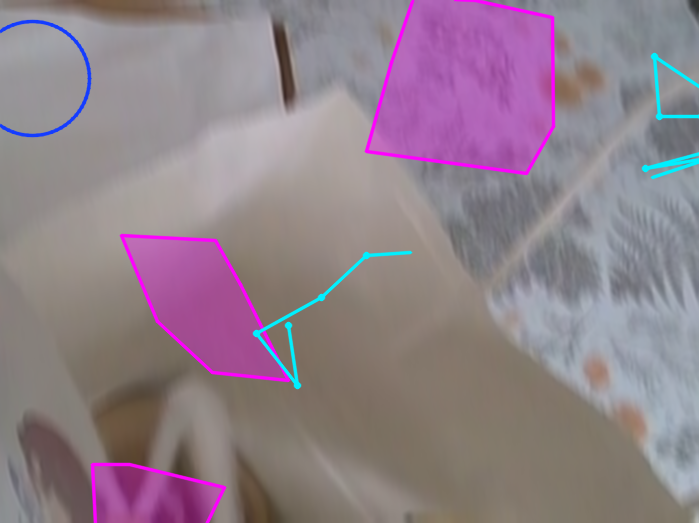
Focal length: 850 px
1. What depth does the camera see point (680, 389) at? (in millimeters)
608
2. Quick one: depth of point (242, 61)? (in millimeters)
526
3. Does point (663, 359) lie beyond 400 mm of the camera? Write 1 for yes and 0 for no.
1
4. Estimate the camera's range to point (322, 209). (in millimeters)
259
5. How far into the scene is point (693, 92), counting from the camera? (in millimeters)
784
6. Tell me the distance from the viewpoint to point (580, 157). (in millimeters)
686
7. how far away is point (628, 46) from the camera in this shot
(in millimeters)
782
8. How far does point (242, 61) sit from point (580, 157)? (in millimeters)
299
